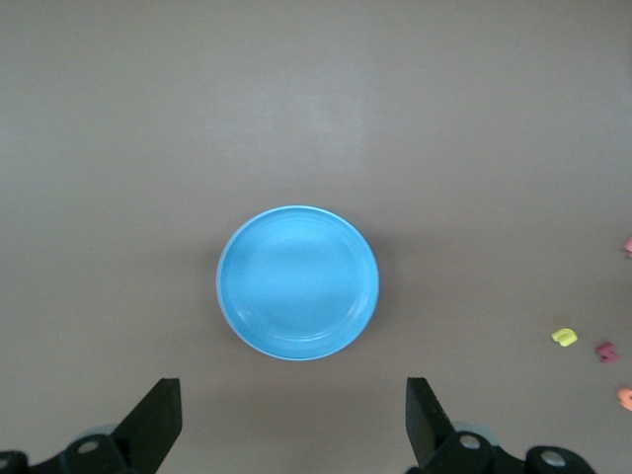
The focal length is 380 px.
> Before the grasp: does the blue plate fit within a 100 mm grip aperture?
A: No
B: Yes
A
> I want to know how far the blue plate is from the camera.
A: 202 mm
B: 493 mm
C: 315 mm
B
